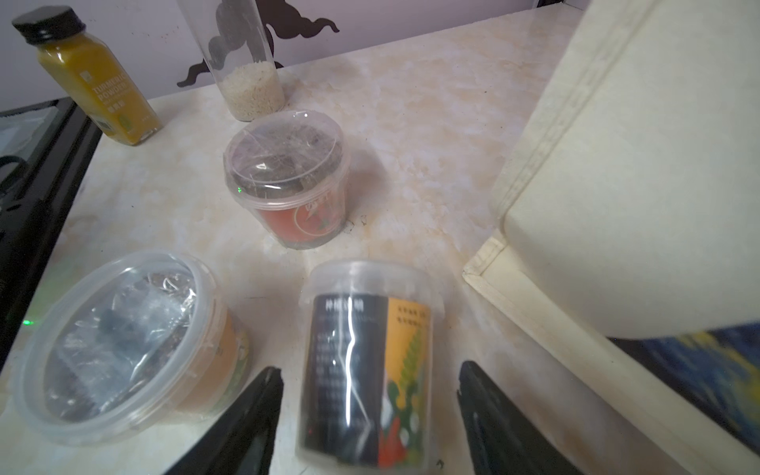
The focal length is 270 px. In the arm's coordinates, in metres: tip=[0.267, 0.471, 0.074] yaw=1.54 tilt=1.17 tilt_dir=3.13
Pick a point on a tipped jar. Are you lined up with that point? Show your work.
Tipped jar: pixel (350, 329)
Where the gripper would land, going straight down: (374, 384)
Error right in the image ≈ -0.010 m
Error up in the image ≈ 0.018 m
Image right, in the arm's axes = (cos(yaw), sin(yaw)) = (cos(1.54), sin(1.54)) = (0.031, 1.000)
Image up, in the arm's axes = (-sin(yaw), cos(yaw)) = (-1.000, 0.031)
Move = error right · image right + error up · image up = -0.010 · (0.031, 1.000) + 0.018 · (-1.000, 0.031) = (-0.018, -0.009) m
New position = tip + move = (0.267, 0.471) + (-0.018, -0.009) = (0.249, 0.462) m
Distance to move = √((-0.018)² + (-0.009)²) = 0.02012 m
Lined up (within 0.02 m)? 0.02012 ≥ 0.02, so no
